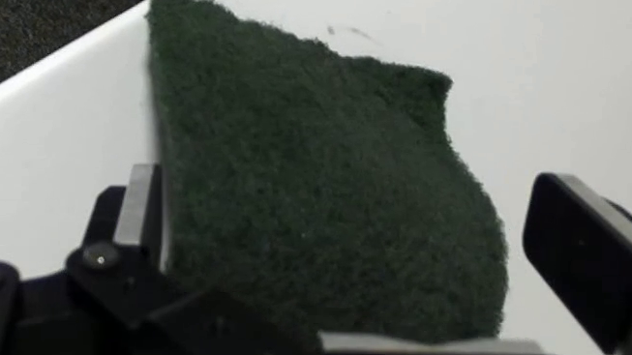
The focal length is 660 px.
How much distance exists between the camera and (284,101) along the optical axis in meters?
0.179

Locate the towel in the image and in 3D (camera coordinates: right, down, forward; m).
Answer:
(324, 167), at (0.002, -0.003, 0.177)

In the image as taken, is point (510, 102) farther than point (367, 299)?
Yes

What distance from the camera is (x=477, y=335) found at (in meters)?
0.205

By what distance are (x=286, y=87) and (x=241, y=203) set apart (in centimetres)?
4.4

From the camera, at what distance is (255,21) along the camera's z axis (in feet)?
0.645

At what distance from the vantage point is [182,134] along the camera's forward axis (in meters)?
0.151

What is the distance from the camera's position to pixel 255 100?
0.172 m

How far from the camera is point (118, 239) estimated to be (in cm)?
12.2

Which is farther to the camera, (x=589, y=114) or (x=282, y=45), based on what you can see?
(x=589, y=114)

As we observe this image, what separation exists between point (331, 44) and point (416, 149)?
4.4 centimetres

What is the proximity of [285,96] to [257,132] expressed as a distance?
1.8 cm

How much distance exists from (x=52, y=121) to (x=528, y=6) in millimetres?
216

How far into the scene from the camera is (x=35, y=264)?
0.154 metres

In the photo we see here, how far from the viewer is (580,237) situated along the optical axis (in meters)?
0.153

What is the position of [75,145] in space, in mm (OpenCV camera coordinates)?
(-62, -8, 163)

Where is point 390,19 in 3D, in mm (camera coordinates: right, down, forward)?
(26, -57, 243)

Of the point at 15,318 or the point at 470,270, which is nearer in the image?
the point at 15,318
